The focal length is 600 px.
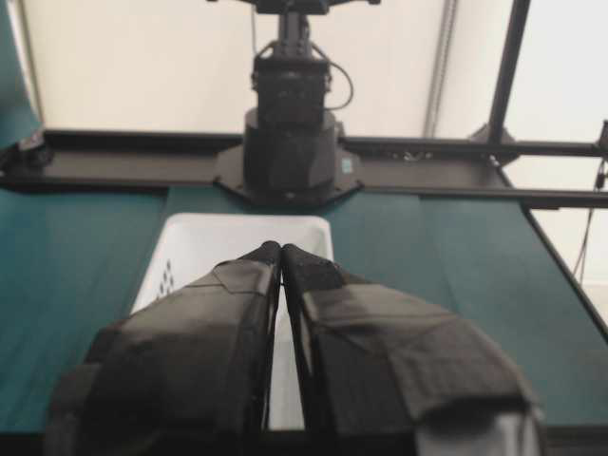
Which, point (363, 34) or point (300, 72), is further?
point (363, 34)

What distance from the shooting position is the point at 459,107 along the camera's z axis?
57.31 inches

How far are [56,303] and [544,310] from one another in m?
0.473

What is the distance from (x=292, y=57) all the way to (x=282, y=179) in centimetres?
14.7

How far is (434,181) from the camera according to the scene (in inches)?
32.88

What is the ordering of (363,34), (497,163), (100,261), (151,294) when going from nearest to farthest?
(151,294) < (100,261) < (497,163) < (363,34)

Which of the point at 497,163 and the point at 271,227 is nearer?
the point at 271,227

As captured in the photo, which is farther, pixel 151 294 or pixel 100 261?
pixel 100 261

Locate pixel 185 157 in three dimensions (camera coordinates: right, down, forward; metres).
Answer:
(-0.148, -0.093, 0.835)

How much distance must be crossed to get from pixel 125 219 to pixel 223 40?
75.6 cm

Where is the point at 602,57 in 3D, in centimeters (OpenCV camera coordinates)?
(73.6, -39.7, 142.6)

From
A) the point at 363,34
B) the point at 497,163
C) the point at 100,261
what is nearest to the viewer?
the point at 100,261

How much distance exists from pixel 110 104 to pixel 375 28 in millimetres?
642

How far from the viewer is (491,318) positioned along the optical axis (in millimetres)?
574

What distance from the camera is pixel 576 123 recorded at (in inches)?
58.79

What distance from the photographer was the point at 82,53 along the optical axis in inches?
54.30

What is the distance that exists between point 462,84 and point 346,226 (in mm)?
860

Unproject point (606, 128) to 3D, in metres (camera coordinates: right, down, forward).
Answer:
(0.476, -0.145, 0.913)

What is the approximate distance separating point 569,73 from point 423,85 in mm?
357

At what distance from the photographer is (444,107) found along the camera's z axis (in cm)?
145.5

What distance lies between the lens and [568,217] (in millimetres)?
1513

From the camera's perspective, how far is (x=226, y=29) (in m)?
1.350

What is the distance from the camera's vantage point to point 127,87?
1.410 meters
